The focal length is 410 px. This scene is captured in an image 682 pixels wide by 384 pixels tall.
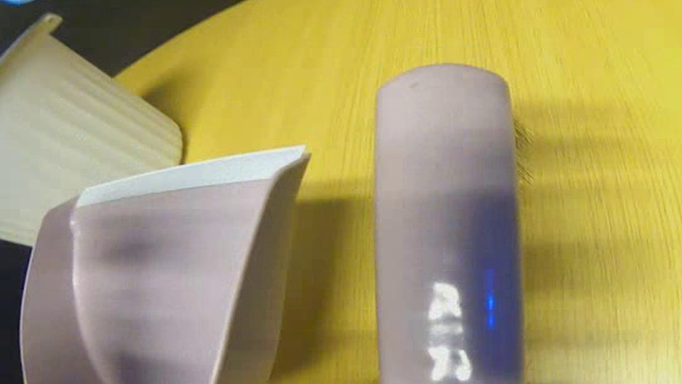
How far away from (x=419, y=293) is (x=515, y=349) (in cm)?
2.7

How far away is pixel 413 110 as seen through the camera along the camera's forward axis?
10.2 centimetres

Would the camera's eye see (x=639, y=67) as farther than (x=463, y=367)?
Yes

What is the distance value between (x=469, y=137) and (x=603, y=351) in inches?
8.17

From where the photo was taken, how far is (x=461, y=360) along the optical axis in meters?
0.08

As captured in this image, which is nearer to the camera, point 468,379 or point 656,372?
point 468,379

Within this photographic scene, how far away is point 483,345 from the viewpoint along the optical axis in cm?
7.7

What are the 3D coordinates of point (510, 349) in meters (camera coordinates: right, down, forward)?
(0.037, 0.039, 0.078)

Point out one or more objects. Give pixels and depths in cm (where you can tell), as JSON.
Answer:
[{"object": "small lilac broom", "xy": [449, 280], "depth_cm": 8.3}, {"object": "bin", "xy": [28, 141]}, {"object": "dustpan", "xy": [166, 330]}]

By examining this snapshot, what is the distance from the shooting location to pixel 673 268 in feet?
0.64

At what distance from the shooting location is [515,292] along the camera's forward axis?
0.273ft

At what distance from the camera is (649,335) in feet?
0.60

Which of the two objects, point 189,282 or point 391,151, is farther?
point 189,282

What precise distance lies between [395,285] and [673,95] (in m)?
0.33

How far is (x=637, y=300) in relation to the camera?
0.652ft

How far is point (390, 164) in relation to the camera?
10.1cm

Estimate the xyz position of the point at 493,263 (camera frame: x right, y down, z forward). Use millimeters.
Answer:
(34, 18, 84)
